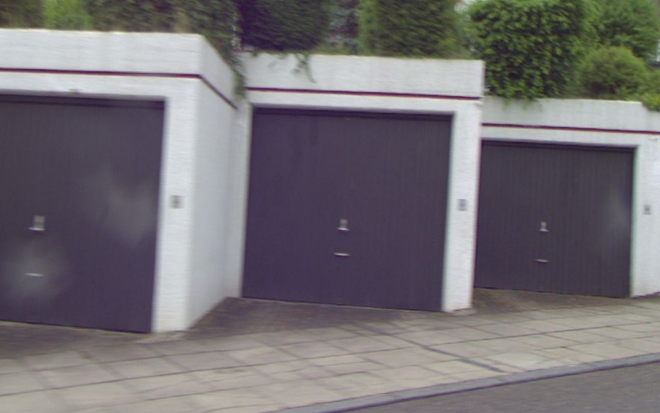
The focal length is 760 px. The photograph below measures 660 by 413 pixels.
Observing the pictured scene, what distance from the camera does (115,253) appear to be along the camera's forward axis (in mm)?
7046

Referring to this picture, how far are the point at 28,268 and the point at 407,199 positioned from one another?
4.41 meters

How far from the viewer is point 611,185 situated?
1169 centimetres

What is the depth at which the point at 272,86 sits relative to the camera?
9081mm

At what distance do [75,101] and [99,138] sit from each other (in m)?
0.41

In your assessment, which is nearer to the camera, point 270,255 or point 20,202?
point 20,202

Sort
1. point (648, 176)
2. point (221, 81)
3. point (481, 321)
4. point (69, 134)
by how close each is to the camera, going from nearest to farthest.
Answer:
1. point (69, 134)
2. point (481, 321)
3. point (221, 81)
4. point (648, 176)

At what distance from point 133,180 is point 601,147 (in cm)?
748

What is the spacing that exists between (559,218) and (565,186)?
0.46 meters

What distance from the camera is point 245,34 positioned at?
966 centimetres

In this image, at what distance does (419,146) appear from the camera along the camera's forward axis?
9.20 metres

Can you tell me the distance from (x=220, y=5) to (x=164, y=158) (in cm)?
256

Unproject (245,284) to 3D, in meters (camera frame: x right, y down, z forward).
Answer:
(-1.05, 0.92, 9.25)

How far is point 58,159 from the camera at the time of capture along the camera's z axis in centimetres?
705

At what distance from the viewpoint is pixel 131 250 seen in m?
7.03

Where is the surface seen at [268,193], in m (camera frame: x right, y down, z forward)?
(-0.77, -0.15, 9.22)

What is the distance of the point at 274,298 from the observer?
8.97 metres

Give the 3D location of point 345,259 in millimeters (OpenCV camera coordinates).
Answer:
(162, 614, 9218)

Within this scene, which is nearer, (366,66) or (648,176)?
(366,66)

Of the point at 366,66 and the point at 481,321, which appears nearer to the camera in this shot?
the point at 481,321

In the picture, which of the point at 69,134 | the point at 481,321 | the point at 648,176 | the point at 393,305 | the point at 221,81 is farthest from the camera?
the point at 648,176

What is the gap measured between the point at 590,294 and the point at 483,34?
12.9ft

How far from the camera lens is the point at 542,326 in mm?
7625
